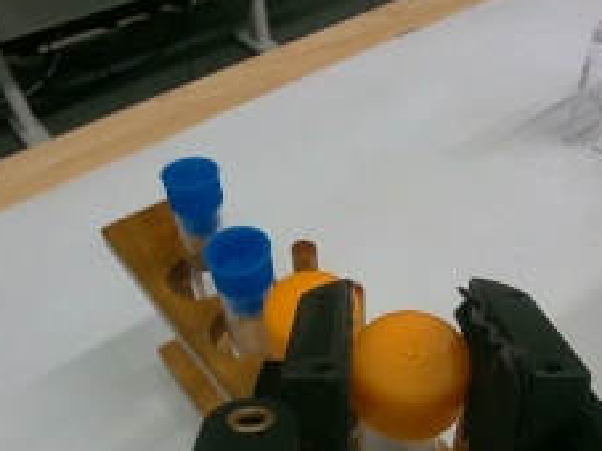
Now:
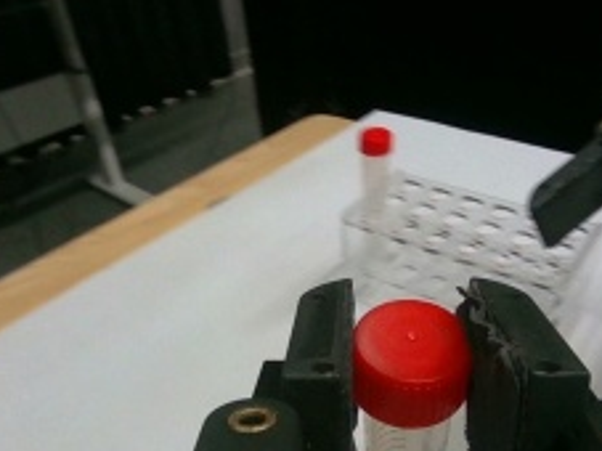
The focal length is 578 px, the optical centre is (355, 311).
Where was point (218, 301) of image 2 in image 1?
[418, 125]
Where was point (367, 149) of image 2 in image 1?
out of view
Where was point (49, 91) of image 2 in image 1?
out of view
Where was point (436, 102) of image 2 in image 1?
out of view
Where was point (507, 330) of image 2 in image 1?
on the gripper
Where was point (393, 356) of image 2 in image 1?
moved
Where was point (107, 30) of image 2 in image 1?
out of view
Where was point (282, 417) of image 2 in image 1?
on the gripper
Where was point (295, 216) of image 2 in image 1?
[502, 51]
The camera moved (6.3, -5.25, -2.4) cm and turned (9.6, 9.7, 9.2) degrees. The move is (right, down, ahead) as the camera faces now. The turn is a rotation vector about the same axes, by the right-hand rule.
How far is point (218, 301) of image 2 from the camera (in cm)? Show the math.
Same point in image 1: (418, 125)
Lens distortion: small
With the camera's turn undone = (418, 125) rotated by (-9.6, -9.7, -9.2) degrees = (298, 228)
Shift in x = 298 - 218 = 80 px
Pixels from centre = 298 - 355 = -57 px
Depth = (focal length * move right - pixels from centre * move ahead) / shift = (578 * 6.3 - (-57) * (-2.4)) / 80 = (3641.4 - 136.8) / 80 = 3504.6 / 80 = 43.8 cm
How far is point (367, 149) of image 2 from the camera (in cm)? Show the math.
Same point in image 1: out of view, so can't triangulate
Estimated depth ~ 35.5 cm
